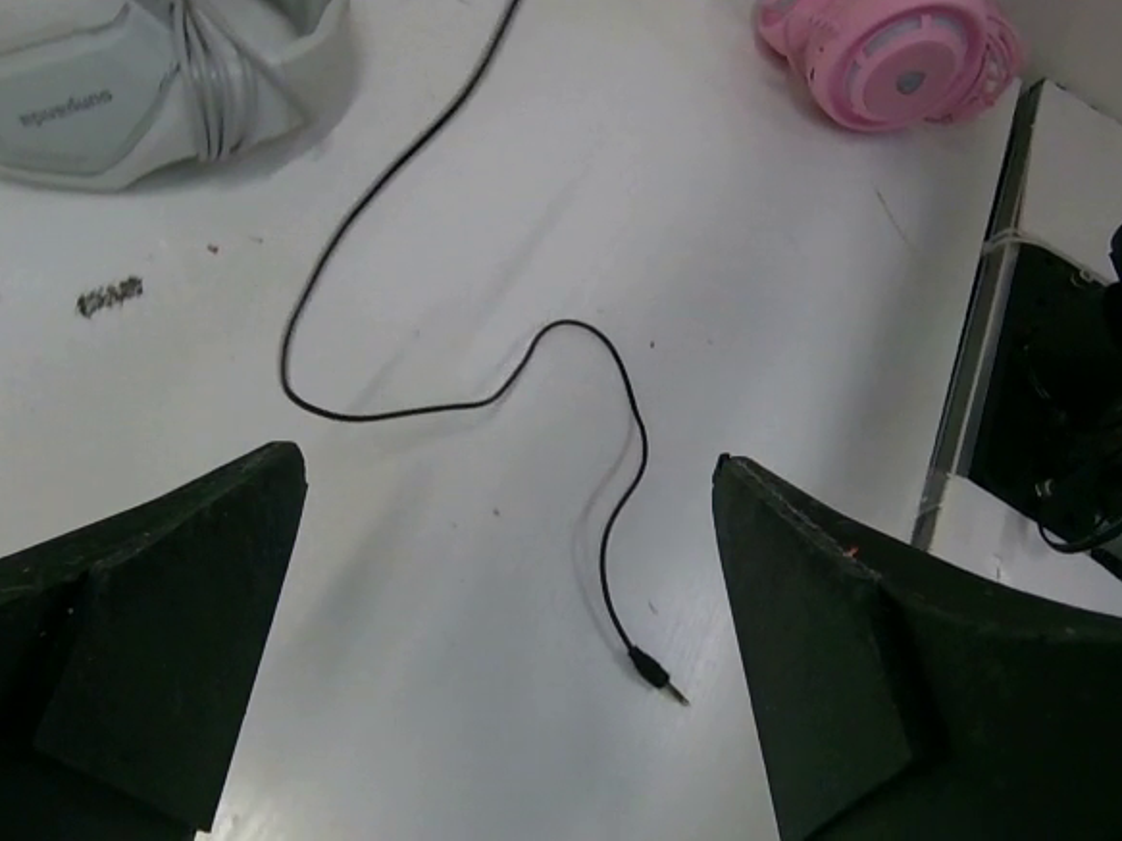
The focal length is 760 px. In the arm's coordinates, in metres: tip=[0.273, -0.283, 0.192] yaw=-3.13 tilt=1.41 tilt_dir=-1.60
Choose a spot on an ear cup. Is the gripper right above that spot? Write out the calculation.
Ear cup: pixel (895, 52)
Where the gripper would land: (411, 642)
Offset right in the image ≈ 0.243 m
Offset up in the image ≈ 0.330 m
Image right, in the arm's axes = (cos(yaw), sin(yaw)) = (cos(-3.13), sin(-3.13)) = (-1.000, -0.012)
Image up, in the arm's axes = (-sin(yaw), cos(yaw)) = (0.012, -1.000)
Move = offset right × image right + offset up × image up = 0.243 × (-1.000, -0.012) + 0.330 × (0.012, -1.000) = (-0.239, -0.333) m
Target = tip + move = (0.273, -0.283) + (-0.239, -0.333) = (0.034, -0.616) m
Distance to move = √((-0.239)² + (-0.333)²) = 0.410 m
Lined up (within 0.02 m)? 0.410 ≥ 0.02, so no
